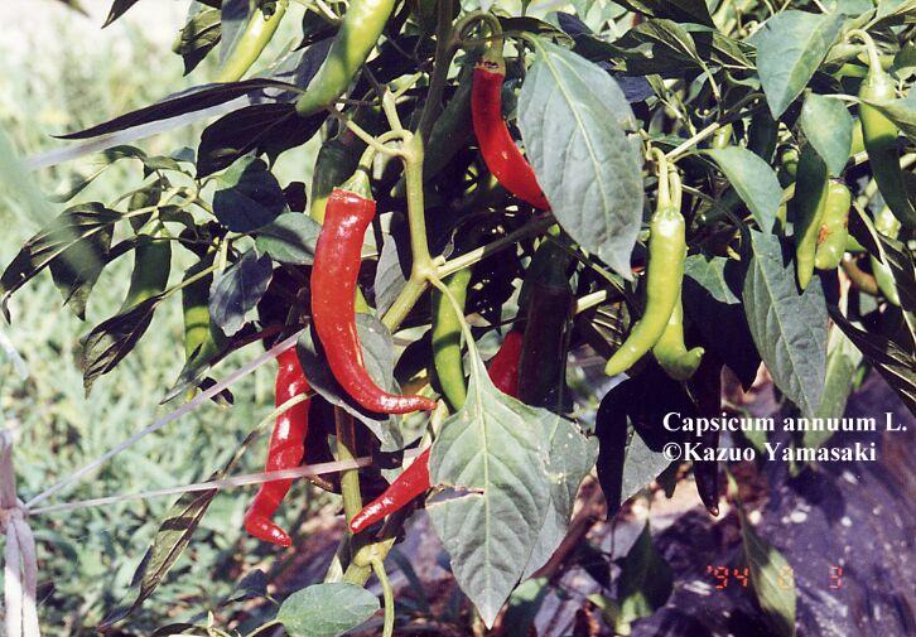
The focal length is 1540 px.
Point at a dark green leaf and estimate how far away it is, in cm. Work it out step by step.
Position in the image: (181, 106)
Edge pixels: (57, 136), (294, 86)
Apparent span = √((294 - 57)² + (136 - 86)²) = 242 px
Actual span ≈ 8.8 cm
Distance = focal length · actual span / apparent span = 1540 · 8.8 / 242 = 56.0 cm
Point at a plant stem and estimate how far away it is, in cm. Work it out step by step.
Position in the image: (495, 246)
Edge pixels: (435, 274), (553, 218)
Apparent span = √((553 - 435)² + (274 - 218)²) = 131 px
Actual span ≈ 5.2 cm
Distance = focal length · actual span / apparent span = 1540 · 5.2 / 131 = 61.1 cm
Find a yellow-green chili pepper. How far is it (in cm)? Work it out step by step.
Position in the image: (657, 278)
Edge pixels: (625, 371), (663, 154)
Apparent span = √((663 - 625)² + (371 - 154)²) = 220 px
Actual span ≈ 8.2 cm
Distance = focal length · actual span / apparent span = 1540 · 8.2 / 220 = 57.4 cm
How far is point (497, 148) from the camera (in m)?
0.592
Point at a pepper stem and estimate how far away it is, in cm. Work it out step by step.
Position in the image: (661, 177)
Edge pixels: (656, 148), (665, 207)
Apparent span = √((665 - 656)² + (207 - 148)²) = 60 px
Actual span ≈ 2.2 cm
Distance = focal length · actual span / apparent span = 1540 · 2.2 / 60 = 56.5 cm
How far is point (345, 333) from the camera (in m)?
0.594
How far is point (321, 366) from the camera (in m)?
0.610
